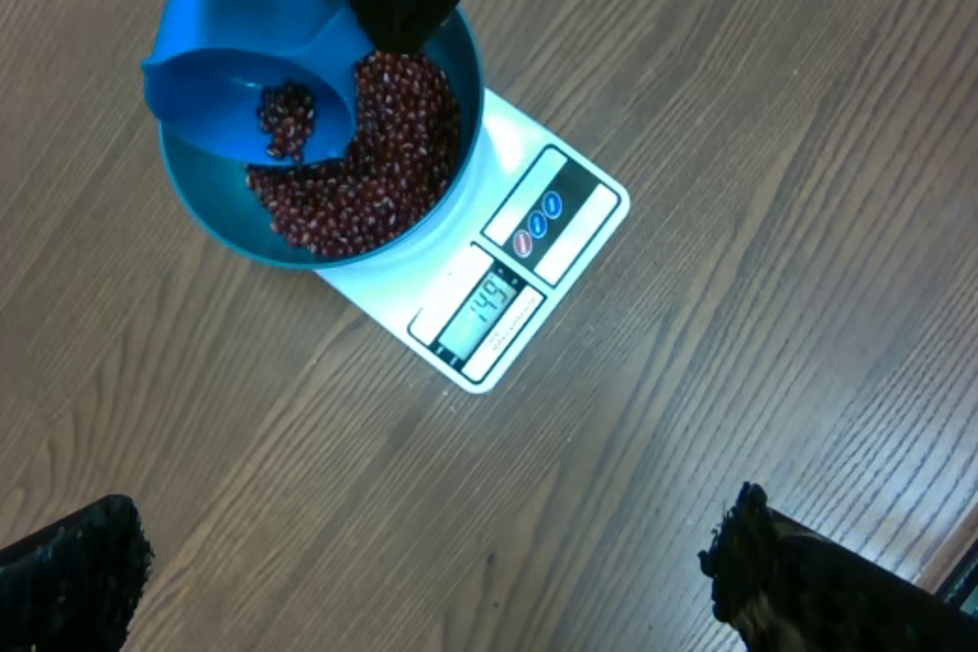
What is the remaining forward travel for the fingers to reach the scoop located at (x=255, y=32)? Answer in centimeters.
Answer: 17.8 cm forward.
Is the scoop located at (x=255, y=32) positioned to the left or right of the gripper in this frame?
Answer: Left, judging by the image.
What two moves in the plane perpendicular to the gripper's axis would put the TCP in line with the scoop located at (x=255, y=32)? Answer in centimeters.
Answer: To center the scoop located at (x=255, y=32) on the tool axis, the gripper moves 7.0 cm to the left and 6.8 cm up.
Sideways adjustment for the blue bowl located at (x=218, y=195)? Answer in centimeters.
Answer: Approximately 12.3 cm to the left.
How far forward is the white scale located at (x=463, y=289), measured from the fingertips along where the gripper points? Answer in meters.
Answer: Approx. 0.264 m.
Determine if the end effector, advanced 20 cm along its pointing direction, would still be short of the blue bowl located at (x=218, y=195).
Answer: Yes.
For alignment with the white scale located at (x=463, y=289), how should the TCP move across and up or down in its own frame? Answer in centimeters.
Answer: Go 1.2 cm to the right and 7.4 cm down.
